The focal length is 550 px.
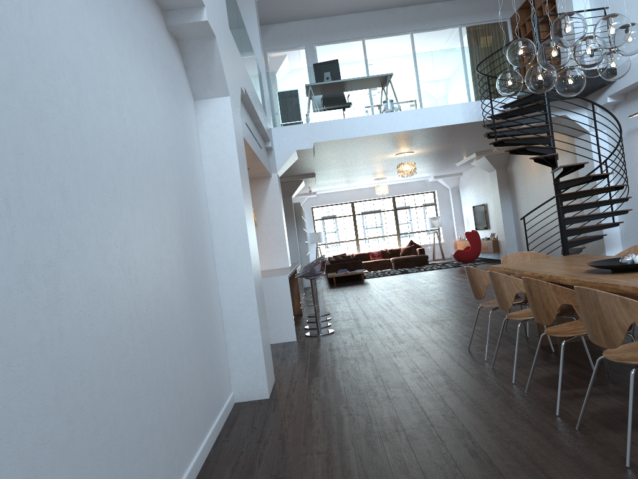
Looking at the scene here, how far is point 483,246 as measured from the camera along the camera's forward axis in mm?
16500

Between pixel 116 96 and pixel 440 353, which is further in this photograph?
pixel 440 353

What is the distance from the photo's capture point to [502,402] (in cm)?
374

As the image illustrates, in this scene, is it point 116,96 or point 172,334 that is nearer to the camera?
point 116,96

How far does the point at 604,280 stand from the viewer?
357 cm

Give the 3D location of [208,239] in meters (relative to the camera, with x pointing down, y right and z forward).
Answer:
(0.00, -0.89, 4.45)

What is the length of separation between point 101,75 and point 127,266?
0.88 m

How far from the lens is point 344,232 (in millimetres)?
20852

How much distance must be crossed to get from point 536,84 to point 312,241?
15850mm

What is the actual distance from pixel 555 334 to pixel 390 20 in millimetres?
10755

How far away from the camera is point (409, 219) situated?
821 inches

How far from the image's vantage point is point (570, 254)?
28.9 ft

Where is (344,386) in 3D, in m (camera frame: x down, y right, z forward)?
(1.24, 0.22, 4.67)

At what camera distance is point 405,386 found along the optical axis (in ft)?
14.6

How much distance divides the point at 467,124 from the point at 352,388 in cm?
678

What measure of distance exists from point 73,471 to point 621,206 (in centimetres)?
1003

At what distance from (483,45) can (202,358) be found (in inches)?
329

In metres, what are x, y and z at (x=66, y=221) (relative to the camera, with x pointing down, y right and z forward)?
(-0.07, -0.90, 1.96)

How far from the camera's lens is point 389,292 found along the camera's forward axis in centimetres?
1156

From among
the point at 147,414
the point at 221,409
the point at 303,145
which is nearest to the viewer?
the point at 147,414

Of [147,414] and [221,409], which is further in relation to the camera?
[221,409]

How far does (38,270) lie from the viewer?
1726 millimetres

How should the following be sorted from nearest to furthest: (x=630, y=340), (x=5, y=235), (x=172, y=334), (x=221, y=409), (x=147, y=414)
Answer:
(x=5, y=235) → (x=147, y=414) → (x=172, y=334) → (x=221, y=409) → (x=630, y=340)
